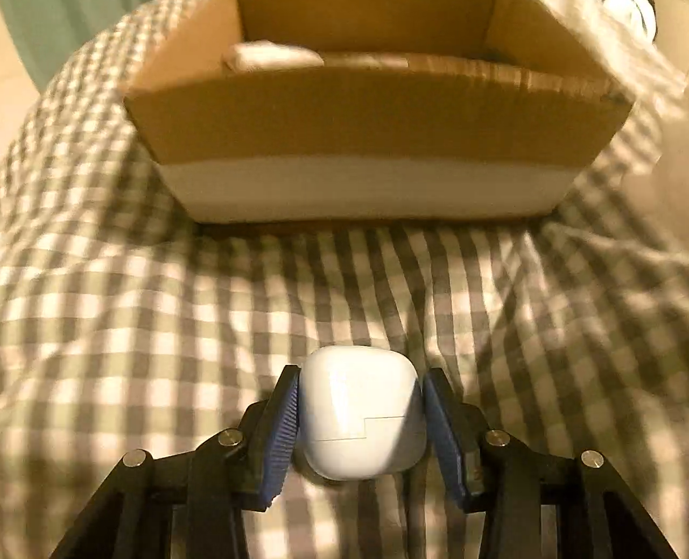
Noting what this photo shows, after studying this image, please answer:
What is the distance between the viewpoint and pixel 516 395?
0.403 feet

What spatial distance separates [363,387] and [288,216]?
101mm

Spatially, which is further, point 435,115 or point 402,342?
point 402,342

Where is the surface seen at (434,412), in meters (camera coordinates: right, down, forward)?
(0.028, 0.041, 0.094)

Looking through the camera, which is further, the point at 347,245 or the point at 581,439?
the point at 347,245

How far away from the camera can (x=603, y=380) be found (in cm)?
9.1

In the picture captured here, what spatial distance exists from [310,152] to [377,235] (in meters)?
0.077

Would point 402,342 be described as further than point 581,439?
Yes

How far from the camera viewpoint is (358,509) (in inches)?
4.43

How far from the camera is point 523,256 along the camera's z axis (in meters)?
0.170

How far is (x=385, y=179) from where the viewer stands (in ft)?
0.464

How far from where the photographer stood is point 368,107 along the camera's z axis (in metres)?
0.106

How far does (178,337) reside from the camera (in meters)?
0.119

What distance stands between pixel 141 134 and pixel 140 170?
6.7cm

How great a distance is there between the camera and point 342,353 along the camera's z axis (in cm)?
11.0

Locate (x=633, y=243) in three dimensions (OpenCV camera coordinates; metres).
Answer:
(0.142, -0.020, 0.117)

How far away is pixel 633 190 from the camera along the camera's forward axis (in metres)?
0.123

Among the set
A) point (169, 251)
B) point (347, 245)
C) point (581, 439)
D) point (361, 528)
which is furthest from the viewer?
point (347, 245)

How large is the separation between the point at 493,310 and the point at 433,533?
0.112 metres

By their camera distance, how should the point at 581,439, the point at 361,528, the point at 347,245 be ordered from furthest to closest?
1. the point at 347,245
2. the point at 361,528
3. the point at 581,439

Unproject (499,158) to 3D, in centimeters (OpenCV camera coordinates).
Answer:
(6.7, -5.4, 12.8)

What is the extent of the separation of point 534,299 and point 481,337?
0.033 m

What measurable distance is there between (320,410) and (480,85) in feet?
0.403
